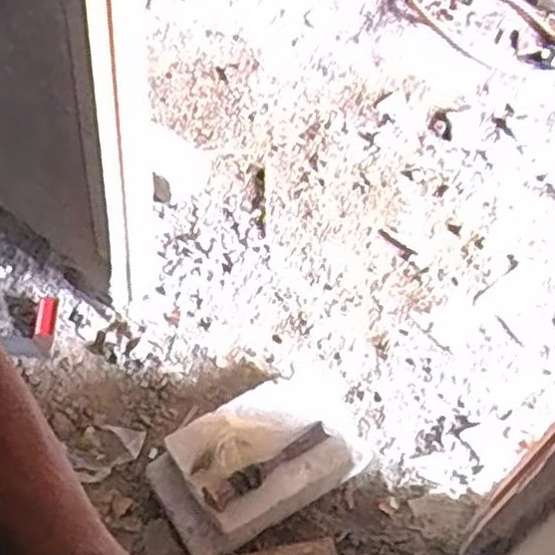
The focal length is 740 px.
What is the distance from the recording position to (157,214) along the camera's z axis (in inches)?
65.13

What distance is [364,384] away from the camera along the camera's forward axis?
1.48 metres

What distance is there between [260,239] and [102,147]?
545 millimetres

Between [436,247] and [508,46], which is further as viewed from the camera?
[508,46]

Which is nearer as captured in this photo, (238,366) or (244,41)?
(238,366)

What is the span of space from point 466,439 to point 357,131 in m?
0.87

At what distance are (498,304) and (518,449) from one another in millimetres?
354

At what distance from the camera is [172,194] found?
170.3 centimetres

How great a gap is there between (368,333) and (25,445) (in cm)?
122.8

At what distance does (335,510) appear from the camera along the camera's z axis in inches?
52.56

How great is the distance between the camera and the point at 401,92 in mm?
1935

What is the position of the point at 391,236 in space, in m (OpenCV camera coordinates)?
(0.261, -0.092, 1.745)

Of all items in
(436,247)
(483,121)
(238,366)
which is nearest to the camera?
(238,366)

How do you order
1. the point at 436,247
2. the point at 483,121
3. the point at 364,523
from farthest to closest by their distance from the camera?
1. the point at 483,121
2. the point at 436,247
3. the point at 364,523

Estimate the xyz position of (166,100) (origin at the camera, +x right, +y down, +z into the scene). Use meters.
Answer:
(-0.278, -0.440, 1.896)

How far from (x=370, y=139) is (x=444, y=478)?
3.002ft

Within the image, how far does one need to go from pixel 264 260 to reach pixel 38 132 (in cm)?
55.9

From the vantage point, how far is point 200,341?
1508mm

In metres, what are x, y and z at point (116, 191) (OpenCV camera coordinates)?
(-0.282, -0.148, 1.306)

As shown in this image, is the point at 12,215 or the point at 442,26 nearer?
the point at 12,215

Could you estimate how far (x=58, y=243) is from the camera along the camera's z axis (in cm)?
149.8

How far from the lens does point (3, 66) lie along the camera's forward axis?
3.952ft

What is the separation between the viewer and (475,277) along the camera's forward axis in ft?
5.48
